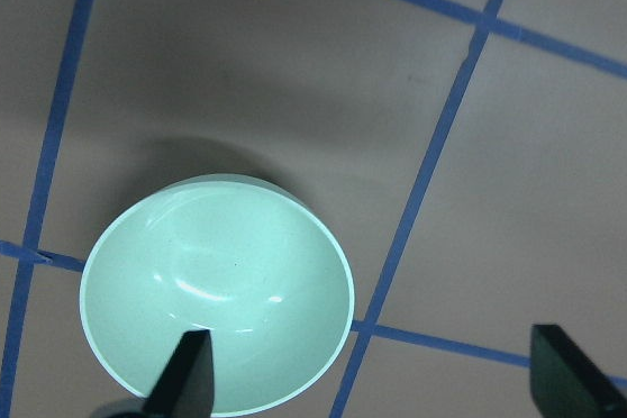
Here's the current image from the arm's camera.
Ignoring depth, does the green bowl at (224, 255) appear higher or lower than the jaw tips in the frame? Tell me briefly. In the frame, the green bowl at (224, 255) appears higher than the jaw tips.
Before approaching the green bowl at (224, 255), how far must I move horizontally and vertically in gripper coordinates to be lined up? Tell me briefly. Go 8.1 centimetres left and 3.0 centimetres down.
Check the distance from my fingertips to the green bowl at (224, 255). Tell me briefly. 19.4 centimetres in a straight line.
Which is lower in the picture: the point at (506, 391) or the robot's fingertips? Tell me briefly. In the picture, the point at (506, 391) appears lower than the robot's fingertips.
